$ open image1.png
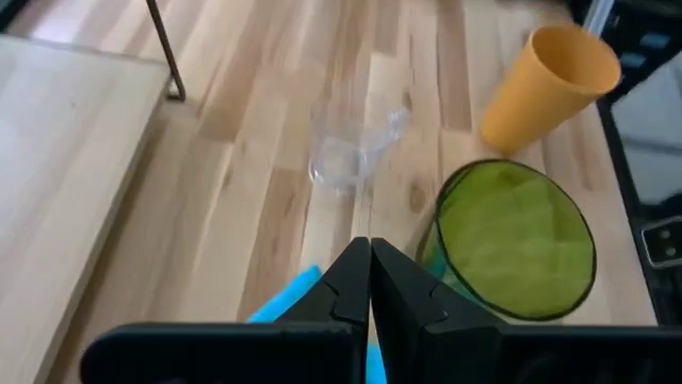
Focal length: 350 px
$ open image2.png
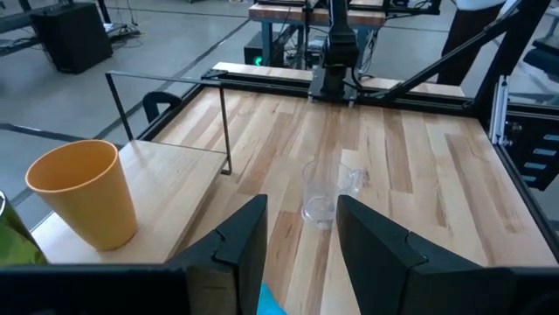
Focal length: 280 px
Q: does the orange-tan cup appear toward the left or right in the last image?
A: left
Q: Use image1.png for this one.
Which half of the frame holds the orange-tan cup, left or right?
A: right
